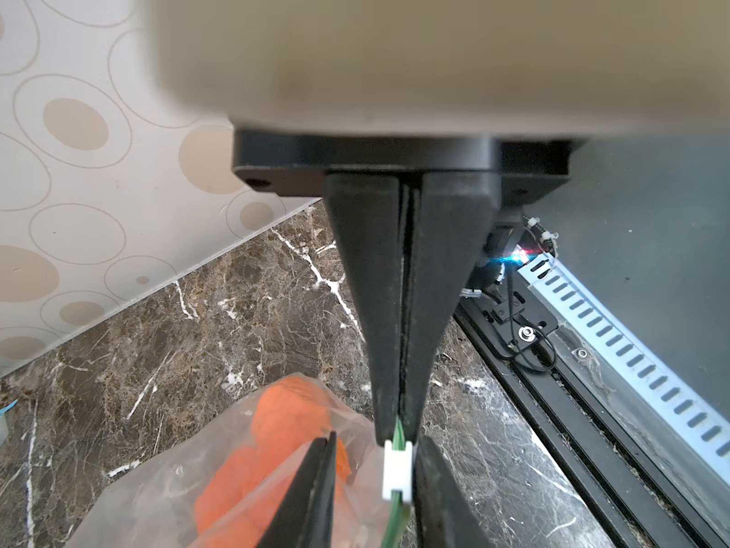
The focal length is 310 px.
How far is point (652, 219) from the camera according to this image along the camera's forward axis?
345 millimetres

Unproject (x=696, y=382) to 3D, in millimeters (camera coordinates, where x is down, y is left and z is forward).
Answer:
(88, -290, 260)

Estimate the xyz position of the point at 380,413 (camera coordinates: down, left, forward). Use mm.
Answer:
(41, -5, 96)

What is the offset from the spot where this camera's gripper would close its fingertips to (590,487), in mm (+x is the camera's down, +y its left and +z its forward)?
(112, -182, 150)

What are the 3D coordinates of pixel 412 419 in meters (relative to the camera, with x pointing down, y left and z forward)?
(0.043, -0.015, 0.096)

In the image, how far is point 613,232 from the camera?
34.9 cm

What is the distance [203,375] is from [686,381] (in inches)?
19.92

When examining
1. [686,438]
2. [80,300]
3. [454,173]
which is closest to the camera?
[454,173]

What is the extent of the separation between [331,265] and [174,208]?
0.279 m

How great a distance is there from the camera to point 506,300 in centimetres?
33.0

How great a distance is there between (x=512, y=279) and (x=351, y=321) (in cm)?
19.3

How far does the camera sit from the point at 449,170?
0.074 meters

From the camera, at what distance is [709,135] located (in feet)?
1.259

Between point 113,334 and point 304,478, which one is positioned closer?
point 304,478

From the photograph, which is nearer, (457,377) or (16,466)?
(457,377)

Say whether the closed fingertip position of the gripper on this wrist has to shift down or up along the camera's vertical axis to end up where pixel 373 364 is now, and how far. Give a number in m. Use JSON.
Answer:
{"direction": "up", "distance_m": 0.025}

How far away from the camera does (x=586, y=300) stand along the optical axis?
1.047 feet

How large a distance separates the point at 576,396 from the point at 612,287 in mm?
120

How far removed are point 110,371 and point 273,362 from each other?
0.821 ft

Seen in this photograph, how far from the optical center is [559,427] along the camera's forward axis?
0.275 m

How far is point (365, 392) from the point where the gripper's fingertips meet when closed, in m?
0.246

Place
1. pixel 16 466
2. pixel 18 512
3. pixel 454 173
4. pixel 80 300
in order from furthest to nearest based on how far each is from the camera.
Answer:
pixel 80 300
pixel 16 466
pixel 18 512
pixel 454 173

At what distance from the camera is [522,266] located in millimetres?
357

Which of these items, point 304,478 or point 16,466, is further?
point 16,466

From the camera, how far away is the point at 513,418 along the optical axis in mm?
284

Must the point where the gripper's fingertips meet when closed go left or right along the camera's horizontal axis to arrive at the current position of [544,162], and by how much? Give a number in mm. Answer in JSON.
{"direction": "right", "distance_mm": 52}

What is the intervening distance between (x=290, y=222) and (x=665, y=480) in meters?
0.502
